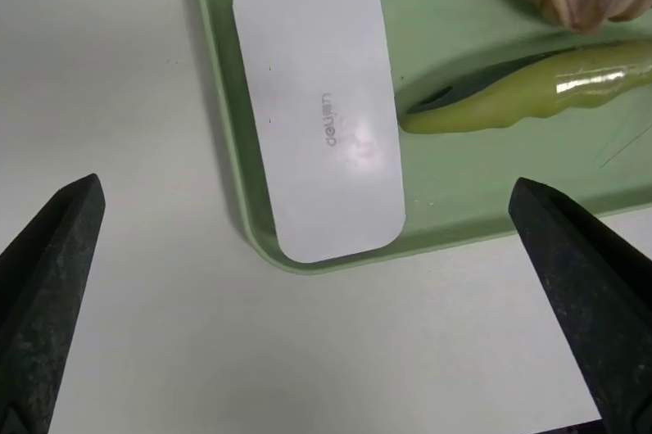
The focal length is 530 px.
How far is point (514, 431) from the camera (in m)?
0.319
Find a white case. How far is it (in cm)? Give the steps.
Location: (307, 8)
Edge pixels: (256, 120), (393, 94)
Apparent span = sqrt((393 - 256)**2 + (120 - 94)**2) = 139 px
Physical span ~ 6.0 cm
Depth = focal length * physical span / apparent span = 530 * 6.0 / 139 = 22.9 cm
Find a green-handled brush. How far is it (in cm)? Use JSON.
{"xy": [544, 83], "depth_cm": 23.0}
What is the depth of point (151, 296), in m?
0.274
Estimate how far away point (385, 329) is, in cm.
29.1
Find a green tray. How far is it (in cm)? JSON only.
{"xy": [464, 24], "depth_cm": 24.7}
